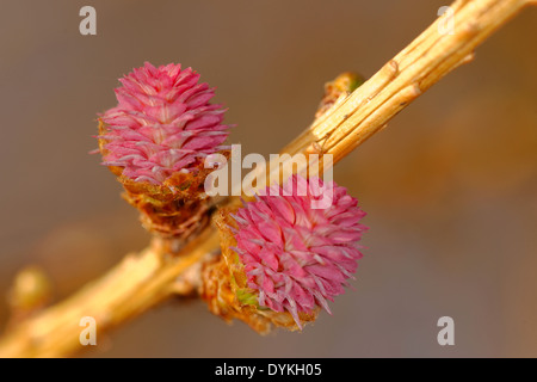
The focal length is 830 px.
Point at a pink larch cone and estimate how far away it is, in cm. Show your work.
Location: (164, 145)
Opposite edges: (158, 67), (170, 236)
Size in the image = √((170 − 158)² + (236 − 67)²) = 169 px
True size ≈ 1.2 cm
Depth = focal length × true size / size in the image = 830 × 1.2 / 169 = 5.9 cm
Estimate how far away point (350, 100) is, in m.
0.061
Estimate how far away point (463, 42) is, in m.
0.056
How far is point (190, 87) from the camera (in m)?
0.061
